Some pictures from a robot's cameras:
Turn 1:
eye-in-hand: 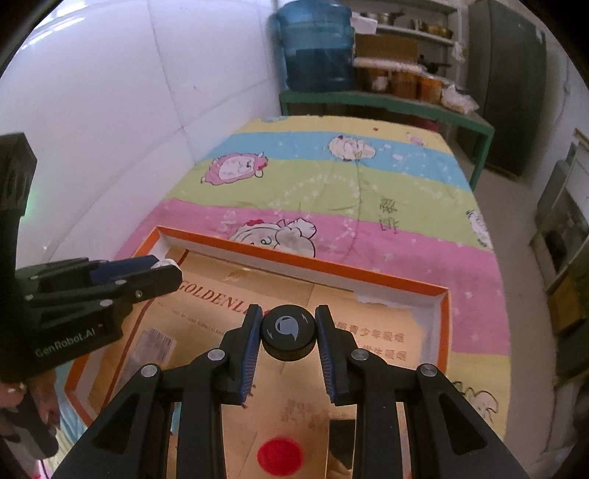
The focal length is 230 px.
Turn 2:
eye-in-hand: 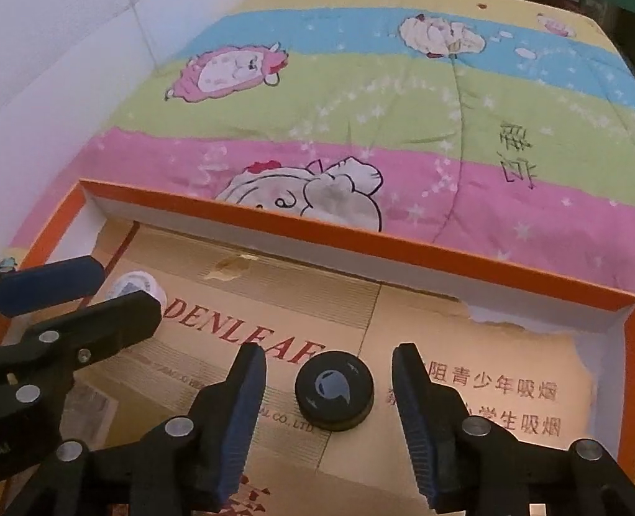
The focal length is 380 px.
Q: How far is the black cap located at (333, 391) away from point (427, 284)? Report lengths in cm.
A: 6.0 cm.
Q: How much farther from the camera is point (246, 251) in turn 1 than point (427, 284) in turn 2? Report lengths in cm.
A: 4.4 cm.
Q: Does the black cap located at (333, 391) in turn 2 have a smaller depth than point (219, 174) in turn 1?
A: Yes.
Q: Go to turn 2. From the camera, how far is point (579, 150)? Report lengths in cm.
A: 20.5 cm.
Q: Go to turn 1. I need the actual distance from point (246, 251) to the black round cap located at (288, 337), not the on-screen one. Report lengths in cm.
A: 11.1 cm.
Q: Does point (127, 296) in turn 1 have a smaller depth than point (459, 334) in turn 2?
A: Yes.
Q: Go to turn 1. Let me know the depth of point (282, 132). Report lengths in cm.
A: 43.8 cm.
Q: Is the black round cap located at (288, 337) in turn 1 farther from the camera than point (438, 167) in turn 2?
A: No.
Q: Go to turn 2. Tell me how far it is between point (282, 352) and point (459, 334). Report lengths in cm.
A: 7.4 cm.
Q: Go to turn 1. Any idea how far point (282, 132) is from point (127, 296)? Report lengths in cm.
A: 44.7 cm.
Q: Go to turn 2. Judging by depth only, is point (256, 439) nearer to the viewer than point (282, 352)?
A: Yes.
